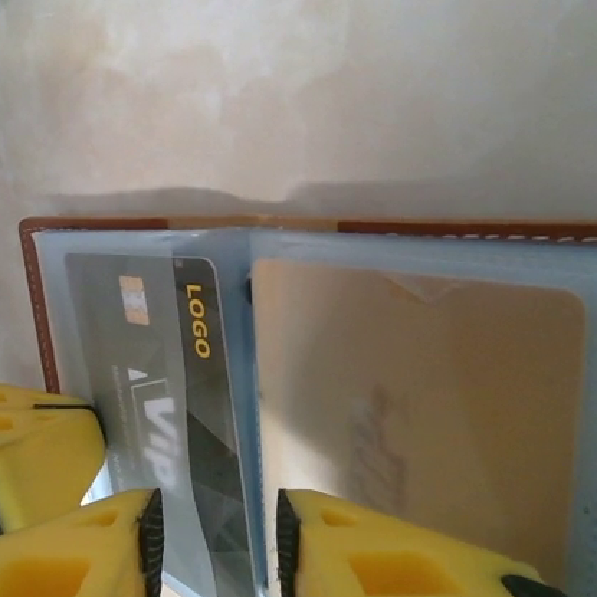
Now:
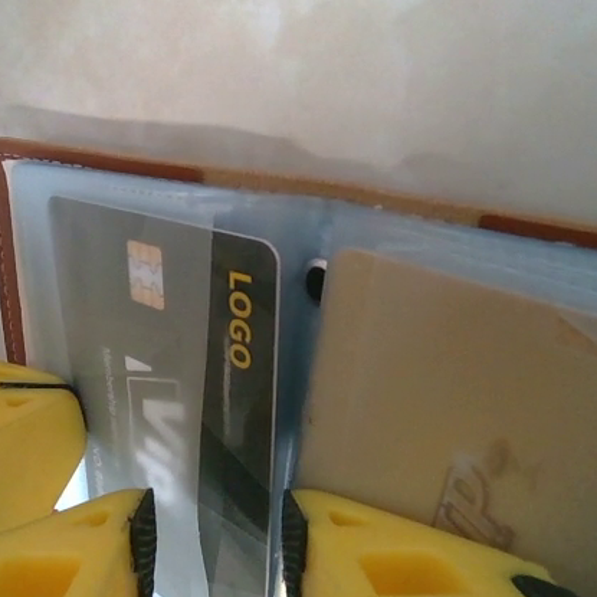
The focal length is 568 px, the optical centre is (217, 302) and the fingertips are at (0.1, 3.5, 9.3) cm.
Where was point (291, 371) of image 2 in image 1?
[242, 358]
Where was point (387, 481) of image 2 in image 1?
[317, 436]
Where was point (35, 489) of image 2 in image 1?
[64, 484]
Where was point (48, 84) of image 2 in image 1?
[64, 162]
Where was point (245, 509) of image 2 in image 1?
[224, 476]
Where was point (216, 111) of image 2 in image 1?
[181, 173]
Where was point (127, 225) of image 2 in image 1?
[117, 265]
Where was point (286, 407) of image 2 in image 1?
[241, 386]
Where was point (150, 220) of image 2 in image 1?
[131, 258]
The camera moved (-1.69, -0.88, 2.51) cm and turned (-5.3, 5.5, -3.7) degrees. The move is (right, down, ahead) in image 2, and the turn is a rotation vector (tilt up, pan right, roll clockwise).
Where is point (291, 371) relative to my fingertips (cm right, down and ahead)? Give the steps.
In image 1: (242, 358)
Lens distortion: small
With the camera's turn undone = (242, 358) rotated by (5.3, -5.5, 3.7) degrees = (185, 305)
Shift in x = 185 − 291 = -106 px
Pixels from centre = 185 − 217 = -32 px
Depth = (focal length × move right − pixels from centre × move ahead) / shift = (568 × (-1.69) − (-32) × 2.51) / (-106) = (-959.92 − (-80.32)) / (-106) = -879.6 / (-106) = 8.3 cm
Right of the camera = (x − centre x) × depth / focal length = (291 − 217) × 8.3 / 568 = 1.1 cm
Down from the camera = (y − centre y) × depth / focal length = (371 − 302) × 8.3 / 568 = 1.0 cm
Offset = (right, down, depth) − fingertips = (1.1, 1.0, 8.3) − (0.1, 3.5, 9.3) = (1.0, -2.5, -1.0) cm
Between the fingers? no
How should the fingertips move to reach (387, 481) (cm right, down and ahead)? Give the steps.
In image 1: (317, 436)
Lens distortion: small
With the camera's turn undone = (317, 436) rotated by (5.3, -5.5, 3.7) degrees = (253, 385)
Shift in x = 253 − 387 = -134 px
Pixels from centre = 253 − 217 = 36 px
Depth = (focal length × move right − pixels from centre × move ahead) / shift = (568 × (-1.69) − 36 × 2.51) / (-134) = (-959.92 − 90.36) / (-134) = -1050.28 / (-134) = 7.8 cm
Right of the camera = (x − centre x) × depth / focal length = (387 − 217) × 7.8 / 568 = 2.3 cm
Down from the camera = (y − centre y) × depth / focal length = (481 − 302) × 7.8 / 568 = 2.5 cm
Offset = (right, down, depth) − fingertips = (2.3, 2.5, 7.8) − (0.1, 3.5, 9.3) = (2.2, -1.0, -1.5) cm
Between the fingers? maybe
